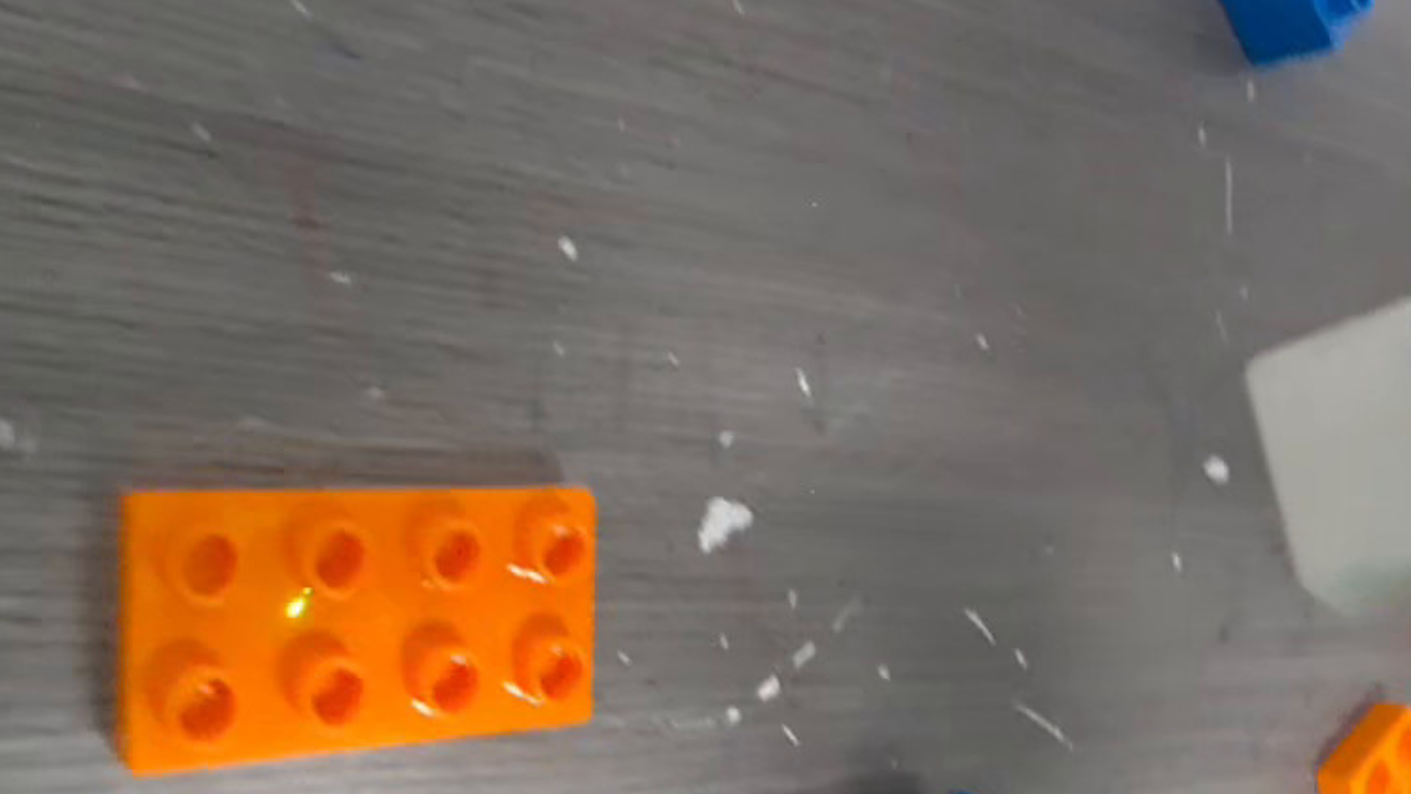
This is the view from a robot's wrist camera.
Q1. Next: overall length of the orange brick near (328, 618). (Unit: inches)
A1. 2.5 in

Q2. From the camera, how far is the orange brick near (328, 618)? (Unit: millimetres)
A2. 161 mm

